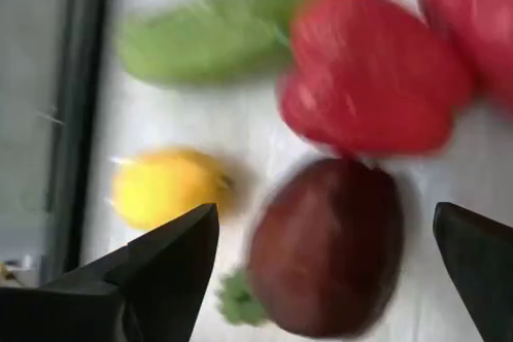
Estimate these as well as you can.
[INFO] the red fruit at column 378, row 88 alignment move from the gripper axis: Right: 2.0 centimeters / up: 3.9 centimeters
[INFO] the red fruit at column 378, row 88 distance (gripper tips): 5.2 centimeters
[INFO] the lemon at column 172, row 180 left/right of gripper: Left
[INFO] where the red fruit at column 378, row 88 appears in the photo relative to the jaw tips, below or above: Above
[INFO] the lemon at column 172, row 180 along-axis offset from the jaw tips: 6.0 centimeters
